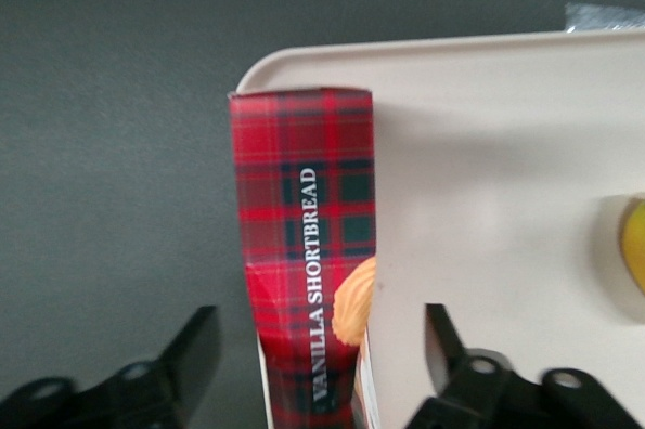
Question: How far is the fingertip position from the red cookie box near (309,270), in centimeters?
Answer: 5.5 centimeters

